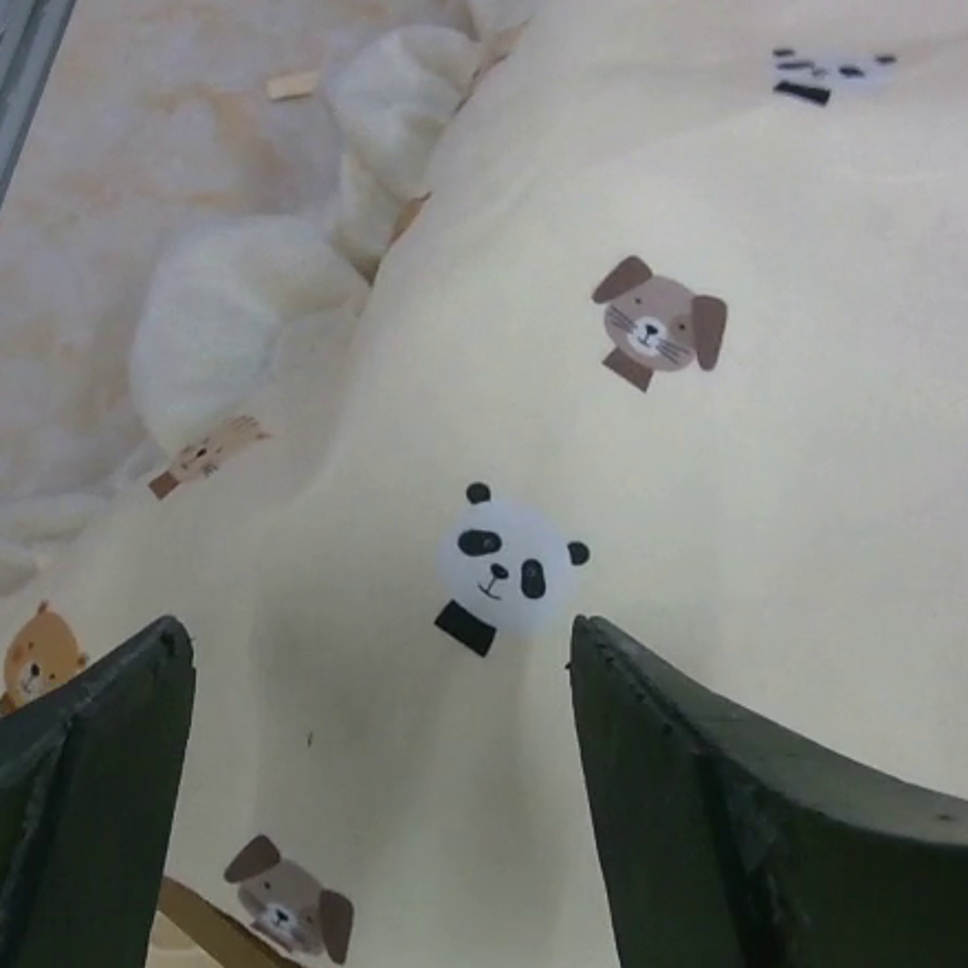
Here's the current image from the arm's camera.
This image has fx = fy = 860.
<question>How far do the fingertips need to slide left or right to match up with the quilt at 764,551, in meters? Positive means right.</question>
<answer>0.076</answer>
<question>what's the forward distance to the quilt at 764,551 from the fingertips along the tool axis
(in meters)</question>
<answer>0.026</answer>
